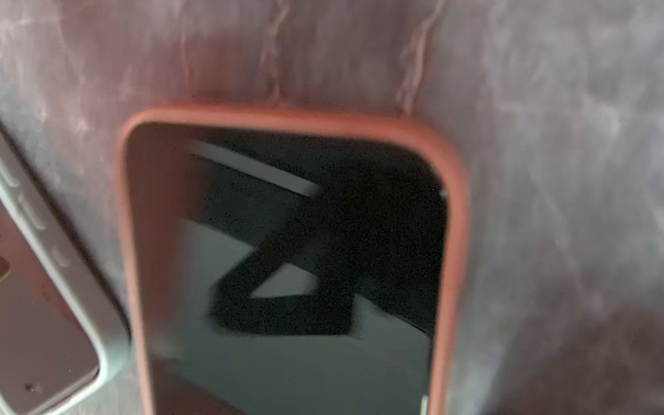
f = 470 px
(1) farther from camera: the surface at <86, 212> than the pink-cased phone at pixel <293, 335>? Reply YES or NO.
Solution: YES
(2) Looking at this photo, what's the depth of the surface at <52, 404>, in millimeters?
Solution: Depth: 144 mm.
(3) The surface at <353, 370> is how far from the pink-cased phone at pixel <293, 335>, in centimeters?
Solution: roughly 1.4 cm
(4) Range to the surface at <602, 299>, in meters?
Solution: It's roughly 0.087 m from the lens.
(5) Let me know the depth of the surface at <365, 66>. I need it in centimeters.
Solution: Roughly 8.8 cm.
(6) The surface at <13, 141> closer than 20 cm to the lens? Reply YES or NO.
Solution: YES
